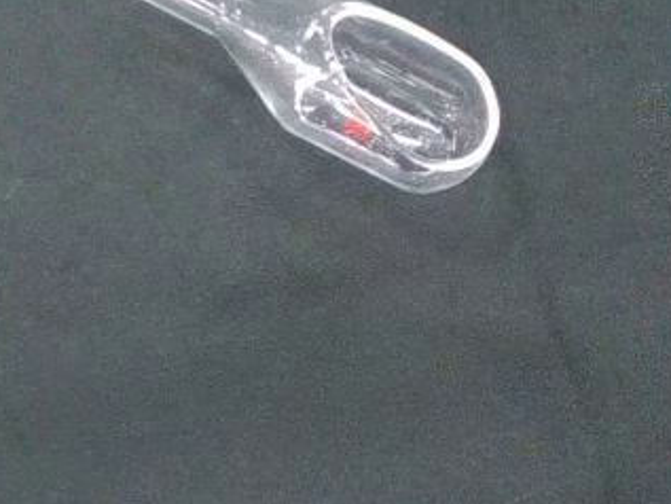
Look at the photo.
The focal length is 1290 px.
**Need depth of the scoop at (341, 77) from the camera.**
12 inches

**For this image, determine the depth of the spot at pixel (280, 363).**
11 inches

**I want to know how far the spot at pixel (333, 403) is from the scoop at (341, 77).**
3 inches

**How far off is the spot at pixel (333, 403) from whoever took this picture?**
11 inches

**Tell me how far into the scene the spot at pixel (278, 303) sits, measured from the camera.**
12 inches

